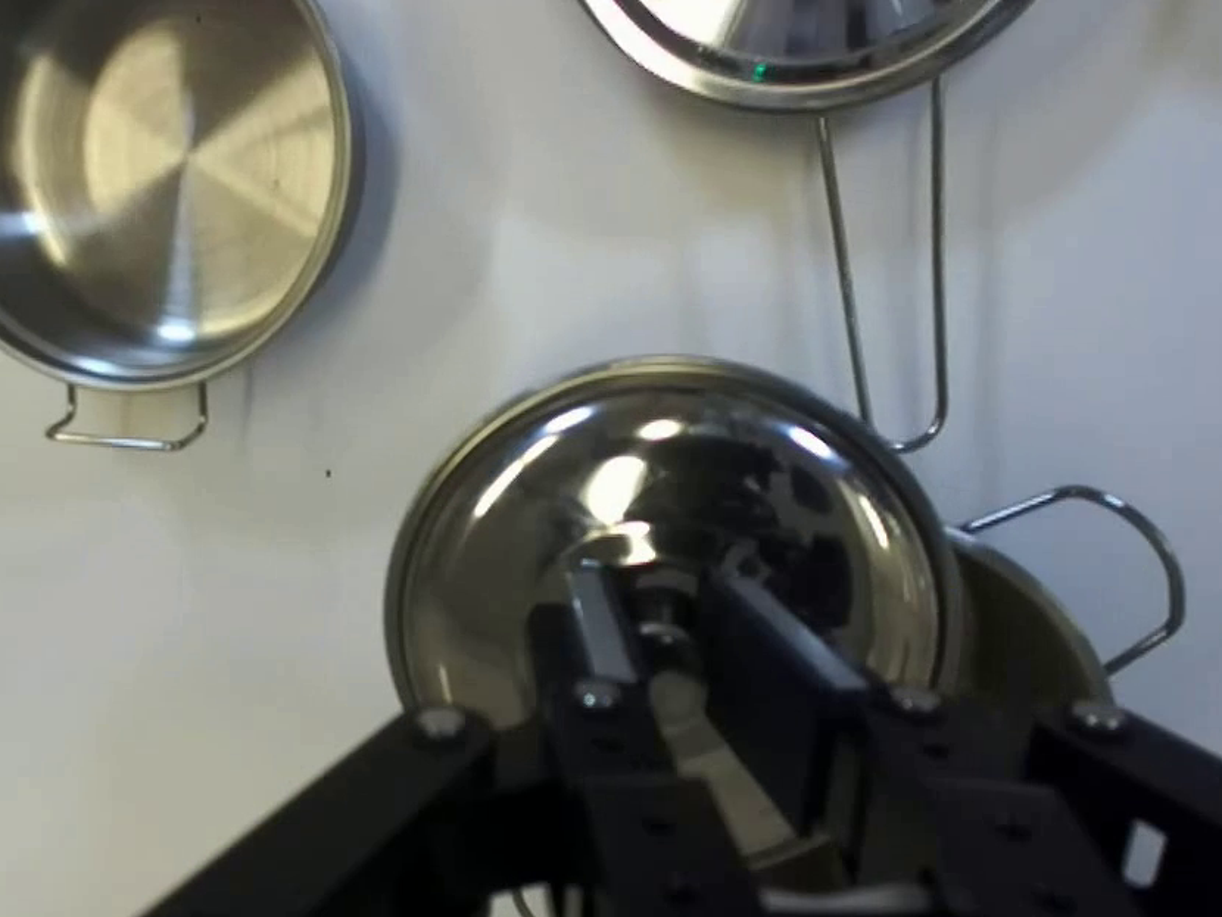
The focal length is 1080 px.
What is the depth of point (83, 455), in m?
0.280
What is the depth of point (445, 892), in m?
0.119
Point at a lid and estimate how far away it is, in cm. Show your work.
Position in the image: (672, 461)
Endpoints: (394, 558), (931, 509)
Size in the image = sqrt((931 - 394)^2 + (558 - 509)^2) = 539 px
Physical size: about 9.0 cm
Depth = focal length * physical size / size in the image = 1080 * 9.0 / 539 = 18.0 cm
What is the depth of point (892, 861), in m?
0.106
